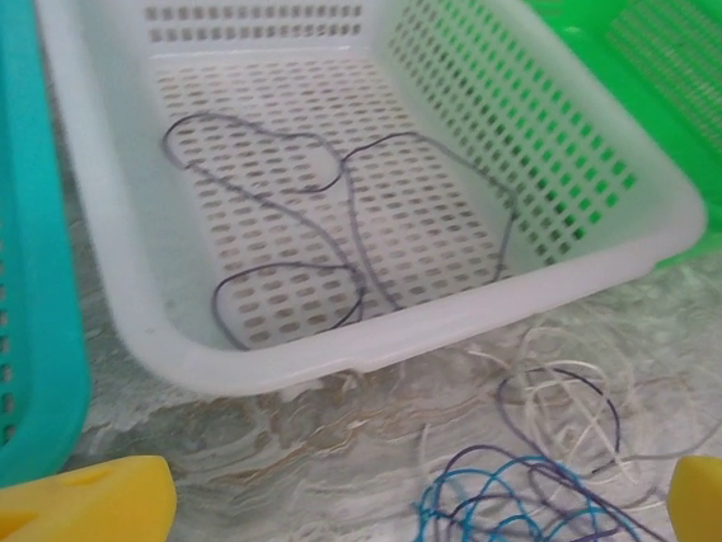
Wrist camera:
Horizontal side of the teal basket at <43, 363> where the fingertips appear: right
Which way the white perforated plastic basket at <462, 68> moves to reach the teal basket at <43, 363>, left or right in the image: left.
Vertical direction in the photo, the white perforated plastic basket at <462, 68> to the teal basket at <43, 363>: down.
toward the teal basket at <43, 363>, the camera-relative depth direction for the white perforated plastic basket at <462, 68>: closer
